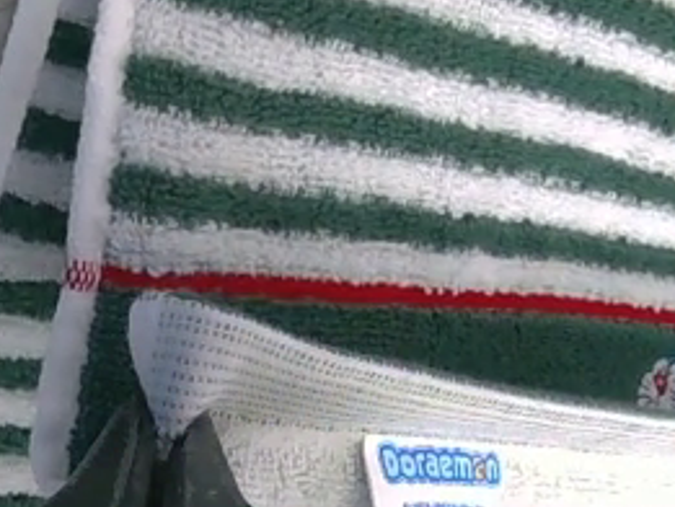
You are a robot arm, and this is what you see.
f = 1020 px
camera range to the spot at column 430, row 174:
21 centimetres.
distance from camera to the spot at column 347, row 278:
21 centimetres.
range to the spot at column 316, row 205:
20 centimetres.
shallower of the spot at column 420, row 337 and the spot at column 316, row 461:
The spot at column 316, row 461.
the spot at column 272, row 218 z-depth:
20 centimetres.
the spot at column 438, row 140 distance from lens:
21 centimetres.
